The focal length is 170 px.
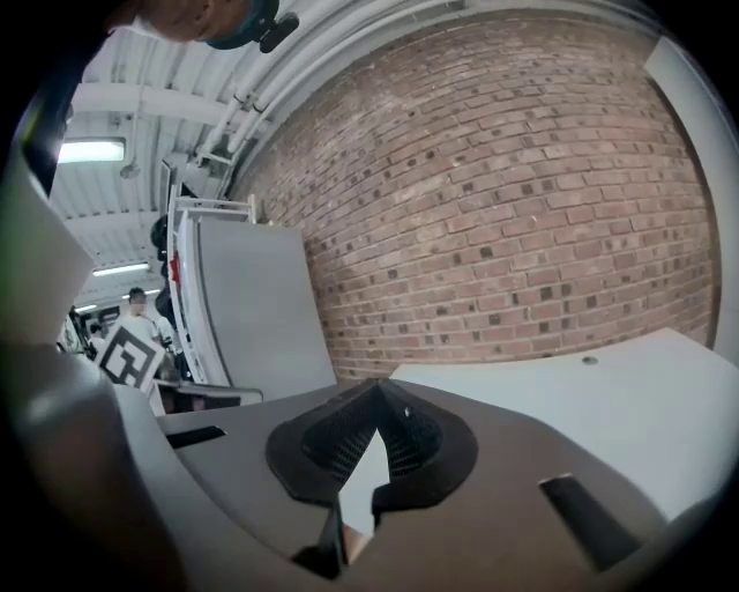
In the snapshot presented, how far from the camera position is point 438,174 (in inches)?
21.66

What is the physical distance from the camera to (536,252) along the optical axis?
0.445 meters

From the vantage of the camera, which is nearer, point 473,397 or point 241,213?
point 473,397

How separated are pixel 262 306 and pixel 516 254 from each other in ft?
3.134

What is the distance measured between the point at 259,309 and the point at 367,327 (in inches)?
18.97

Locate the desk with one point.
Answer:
[601, 405]

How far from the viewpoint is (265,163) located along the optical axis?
3.567 feet

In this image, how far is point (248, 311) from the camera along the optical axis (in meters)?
0.582

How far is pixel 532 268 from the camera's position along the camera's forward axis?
45.9 cm

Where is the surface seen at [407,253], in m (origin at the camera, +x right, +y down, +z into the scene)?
(0.118, -0.164, 0.668)

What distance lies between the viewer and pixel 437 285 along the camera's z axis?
632 mm

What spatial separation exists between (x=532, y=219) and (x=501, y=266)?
0.195 m

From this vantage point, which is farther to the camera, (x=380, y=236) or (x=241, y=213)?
(x=241, y=213)

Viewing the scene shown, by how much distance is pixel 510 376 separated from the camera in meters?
0.452

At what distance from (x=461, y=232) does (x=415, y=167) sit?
319mm

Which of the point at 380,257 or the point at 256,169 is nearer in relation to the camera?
the point at 380,257

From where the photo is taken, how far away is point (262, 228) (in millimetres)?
661

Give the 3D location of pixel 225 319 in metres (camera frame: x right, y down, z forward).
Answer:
(-0.535, 0.085, 0.502)
